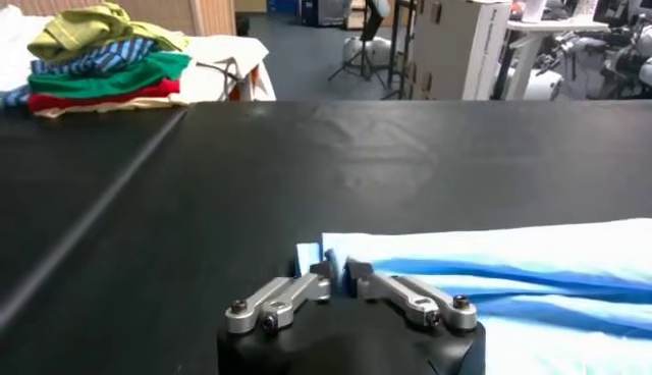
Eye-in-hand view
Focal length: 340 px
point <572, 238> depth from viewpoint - 26.4 centimeters.
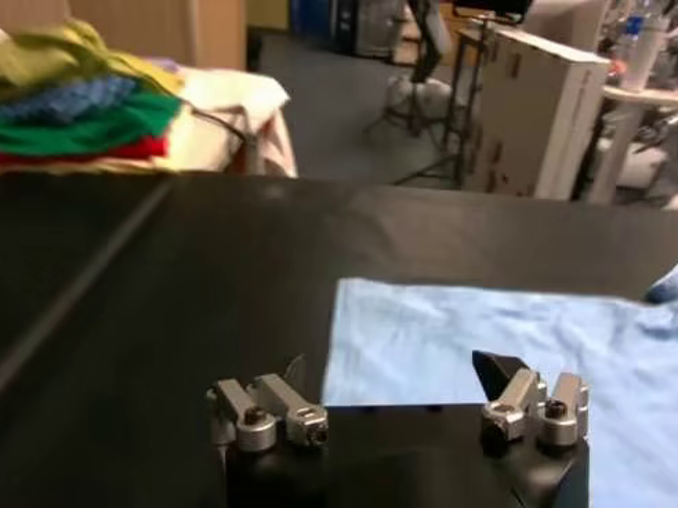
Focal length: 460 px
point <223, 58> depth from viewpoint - 218.4 centimeters.
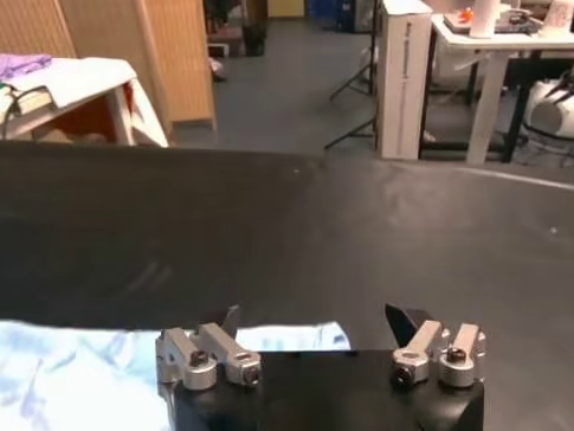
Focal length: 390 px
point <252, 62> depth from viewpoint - 453.0 centimeters.
